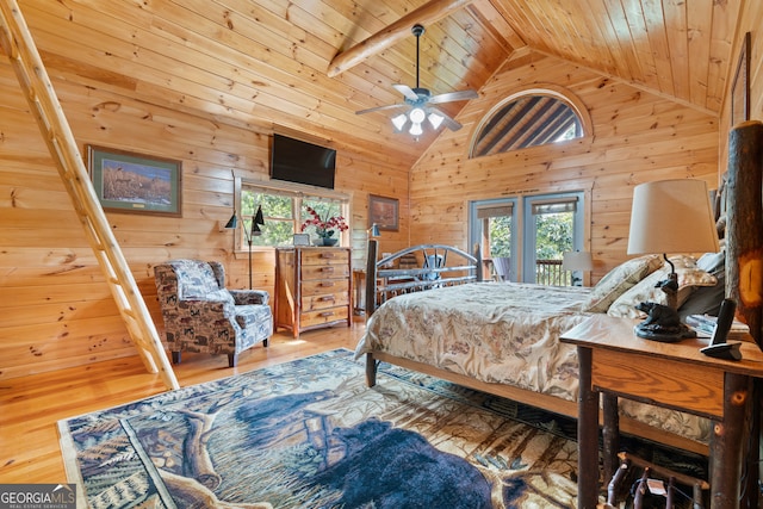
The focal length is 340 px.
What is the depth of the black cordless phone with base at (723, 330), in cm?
104.4
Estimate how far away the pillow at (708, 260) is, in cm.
156.5
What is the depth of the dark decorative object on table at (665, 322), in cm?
119.4
